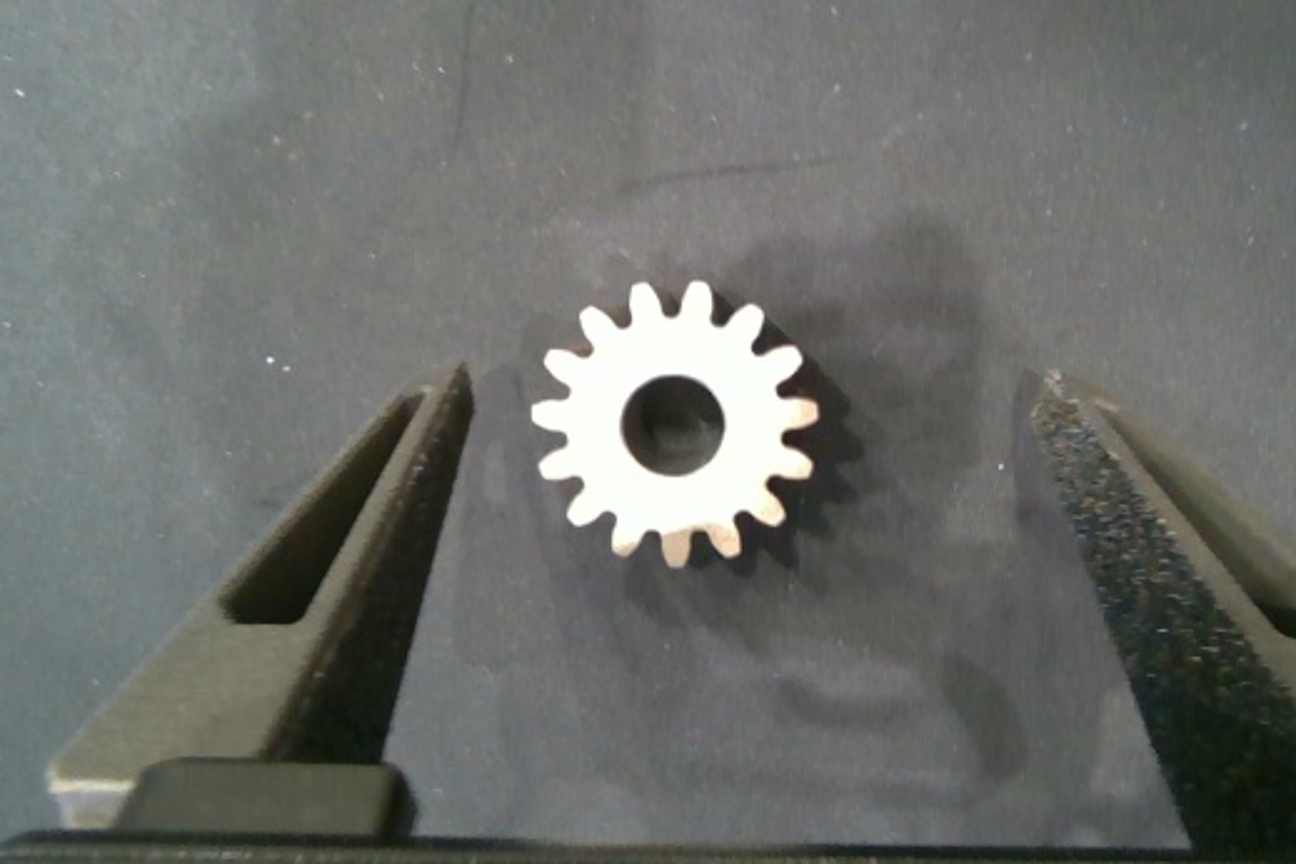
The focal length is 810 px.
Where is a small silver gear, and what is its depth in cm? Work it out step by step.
Position in the image: (672, 505)
Edge pixels: (540, 424), (807, 424)
Apparent size = 807 − 540 = 267 px
Real size ≈ 3.9 cm
Depth = focal length × real size / apparent size = 810 × 3.9 / 267 = 11.8 cm
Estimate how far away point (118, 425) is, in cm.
14.8
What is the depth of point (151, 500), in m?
0.15
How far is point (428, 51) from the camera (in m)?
0.14
